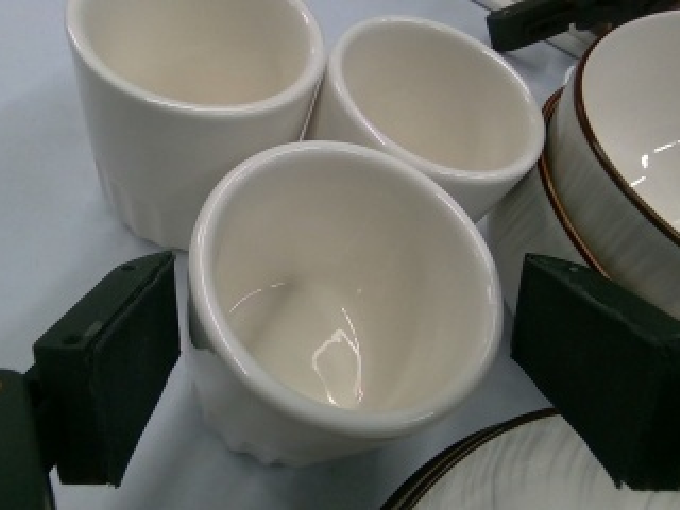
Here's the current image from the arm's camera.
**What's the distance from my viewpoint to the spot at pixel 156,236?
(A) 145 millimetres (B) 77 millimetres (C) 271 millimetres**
A

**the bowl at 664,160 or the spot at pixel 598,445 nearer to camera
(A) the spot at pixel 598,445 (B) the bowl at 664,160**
A

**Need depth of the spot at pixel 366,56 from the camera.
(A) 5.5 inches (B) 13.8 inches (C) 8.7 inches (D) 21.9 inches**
A

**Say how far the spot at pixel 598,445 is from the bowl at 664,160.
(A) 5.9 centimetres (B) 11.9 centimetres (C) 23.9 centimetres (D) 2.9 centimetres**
B

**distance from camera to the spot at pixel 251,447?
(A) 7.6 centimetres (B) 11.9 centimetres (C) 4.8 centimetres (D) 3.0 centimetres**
B

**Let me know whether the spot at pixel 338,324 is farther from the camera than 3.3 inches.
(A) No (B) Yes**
B

